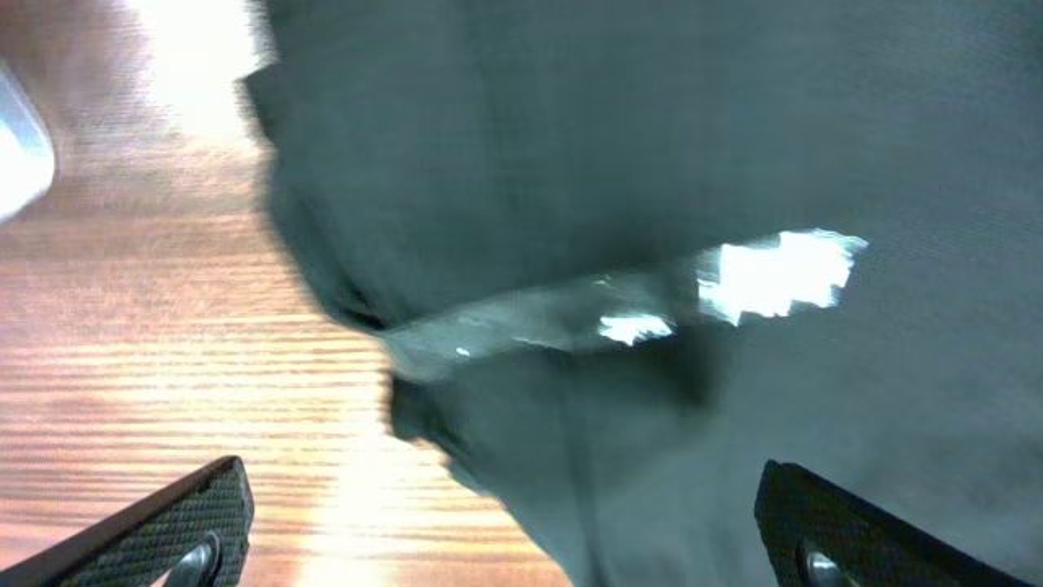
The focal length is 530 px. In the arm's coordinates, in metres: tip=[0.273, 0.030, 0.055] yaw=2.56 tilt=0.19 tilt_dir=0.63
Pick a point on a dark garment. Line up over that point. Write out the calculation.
Dark garment: at (530, 144)
Going straight down, the gripper lands at: (521, 425)
Error right in the image ≈ 0.000 m
Error up in the image ≈ 0.058 m
Image right, in the arm's axes = (cos(yaw), sin(yaw)) = (cos(2.56), sin(2.56)) = (-0.836, 0.549)
Image up, in the arm's axes = (-sin(yaw), cos(yaw)) = (-0.549, -0.836)
Move = error right * image right + error up * image up = 0.000 * (-0.836, 0.549) + 0.058 * (-0.549, -0.836) = (-0.032, -0.048) m
Target = tip + move = (0.273, 0.030) + (-0.032, -0.048) = (0.241, -0.018) m
Length of the move = sqrt((-0.032)^2 + (-0.048)^2) = 0.058 m
Lined up to begin with (within 0.02 m)? 0.058 >= 0.02, so no
